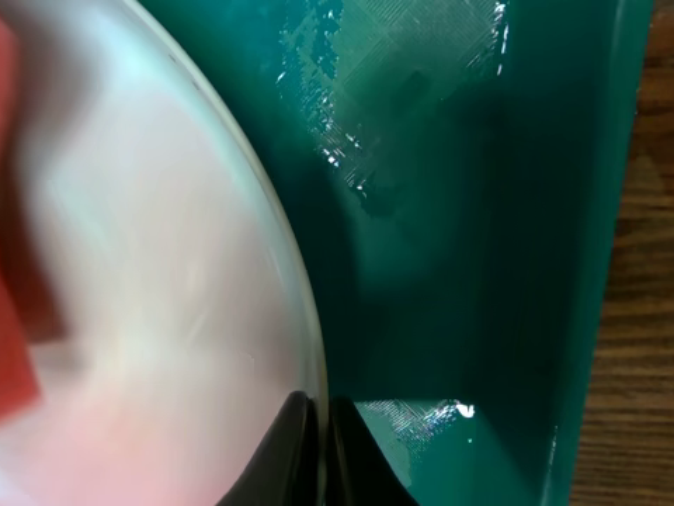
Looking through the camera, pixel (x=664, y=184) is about 82 mm away.
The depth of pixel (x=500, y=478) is 102 mm.
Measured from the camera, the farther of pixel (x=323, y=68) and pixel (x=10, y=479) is pixel (x=10, y=479).
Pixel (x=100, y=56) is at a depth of 93 mm.
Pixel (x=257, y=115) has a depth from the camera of 91 mm.
